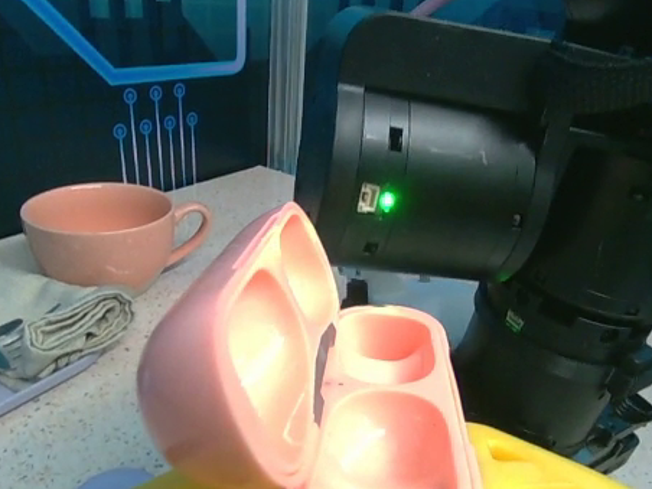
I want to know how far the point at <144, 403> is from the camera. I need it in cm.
It's about 5.5 centimeters away.
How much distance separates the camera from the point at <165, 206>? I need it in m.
About 0.513 meters.
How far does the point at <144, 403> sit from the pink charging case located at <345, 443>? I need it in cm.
Straight line: 2.6 centimeters.
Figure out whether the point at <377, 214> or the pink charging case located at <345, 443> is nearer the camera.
The pink charging case located at <345, 443> is closer to the camera.
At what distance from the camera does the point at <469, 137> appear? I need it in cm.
About 13.3 centimeters from the camera.
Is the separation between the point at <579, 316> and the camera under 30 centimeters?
Yes.
